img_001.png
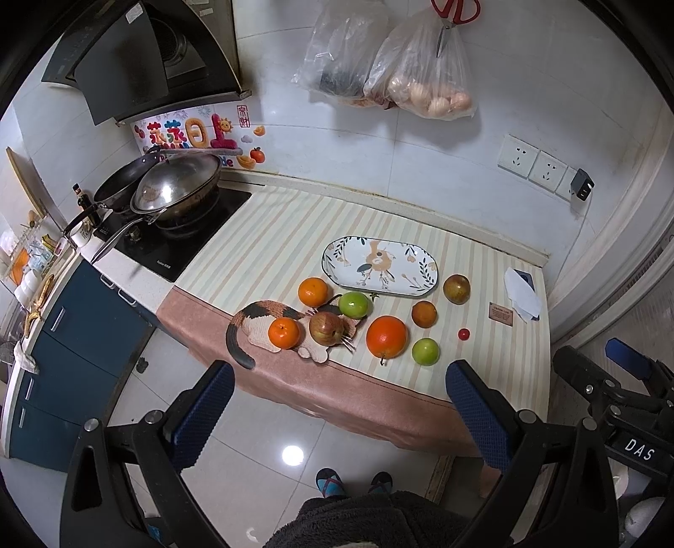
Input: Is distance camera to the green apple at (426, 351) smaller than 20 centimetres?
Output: no
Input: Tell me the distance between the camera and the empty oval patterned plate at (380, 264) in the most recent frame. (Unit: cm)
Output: 61.7 centimetres
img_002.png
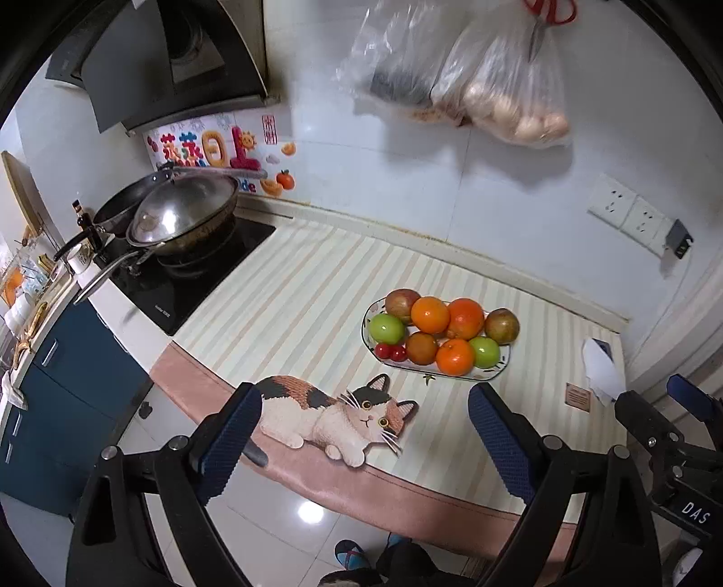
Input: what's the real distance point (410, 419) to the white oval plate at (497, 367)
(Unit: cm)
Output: 17.8 centimetres
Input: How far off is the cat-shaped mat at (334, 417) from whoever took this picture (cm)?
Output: 40.8 centimetres
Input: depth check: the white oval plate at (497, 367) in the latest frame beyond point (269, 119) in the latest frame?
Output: no
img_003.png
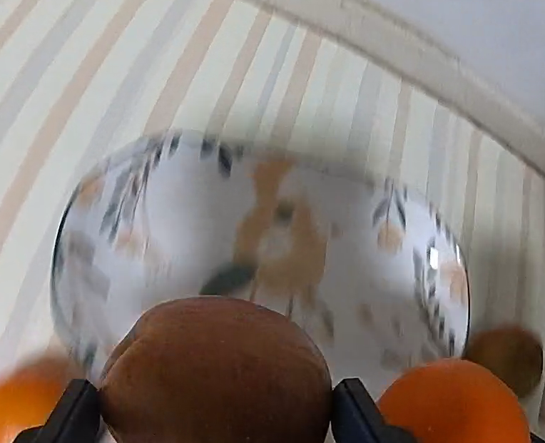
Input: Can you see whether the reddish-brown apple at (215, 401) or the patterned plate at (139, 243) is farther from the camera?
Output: the patterned plate
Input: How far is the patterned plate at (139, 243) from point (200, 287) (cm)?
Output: 4.4 centimetres
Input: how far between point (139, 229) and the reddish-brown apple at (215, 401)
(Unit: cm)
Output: 17.0 centimetres
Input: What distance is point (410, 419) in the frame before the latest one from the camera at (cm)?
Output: 40.6 centimetres
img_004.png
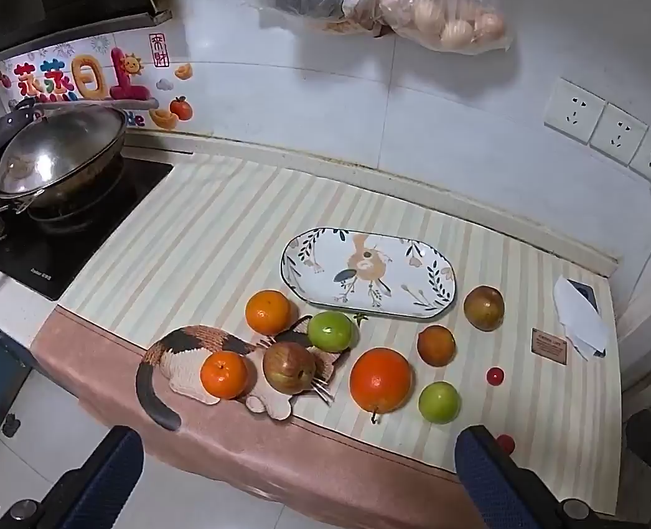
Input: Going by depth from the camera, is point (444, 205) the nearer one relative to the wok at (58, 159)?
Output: no
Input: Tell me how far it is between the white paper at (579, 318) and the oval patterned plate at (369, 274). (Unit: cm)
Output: 38.2 centimetres
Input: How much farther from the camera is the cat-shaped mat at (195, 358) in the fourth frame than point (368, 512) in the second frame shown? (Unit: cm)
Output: 18.7 centimetres
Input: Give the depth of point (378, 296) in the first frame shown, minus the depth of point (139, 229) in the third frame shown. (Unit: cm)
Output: 32.7 centimetres
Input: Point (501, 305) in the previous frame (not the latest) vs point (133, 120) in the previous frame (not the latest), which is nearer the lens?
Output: point (133, 120) in the previous frame (not the latest)
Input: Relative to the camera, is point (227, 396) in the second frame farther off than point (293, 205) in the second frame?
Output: no
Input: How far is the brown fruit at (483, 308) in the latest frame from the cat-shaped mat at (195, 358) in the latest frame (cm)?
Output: 42.3 centimetres
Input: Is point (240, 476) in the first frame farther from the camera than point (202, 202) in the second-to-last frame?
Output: yes
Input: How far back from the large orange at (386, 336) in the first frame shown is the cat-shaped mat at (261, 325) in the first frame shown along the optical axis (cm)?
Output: 7.9 centimetres
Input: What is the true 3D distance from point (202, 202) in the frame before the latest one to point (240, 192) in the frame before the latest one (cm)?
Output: 2.5 centimetres
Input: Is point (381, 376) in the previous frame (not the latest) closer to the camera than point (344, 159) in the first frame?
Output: yes
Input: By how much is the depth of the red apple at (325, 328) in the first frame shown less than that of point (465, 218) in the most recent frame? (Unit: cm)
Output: 25.4 centimetres
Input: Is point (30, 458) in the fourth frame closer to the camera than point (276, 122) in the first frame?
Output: no
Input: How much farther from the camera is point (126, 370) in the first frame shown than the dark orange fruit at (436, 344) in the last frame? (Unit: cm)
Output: 61.3 centimetres
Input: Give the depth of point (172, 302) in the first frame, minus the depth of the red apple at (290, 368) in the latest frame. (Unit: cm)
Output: 11.6 centimetres
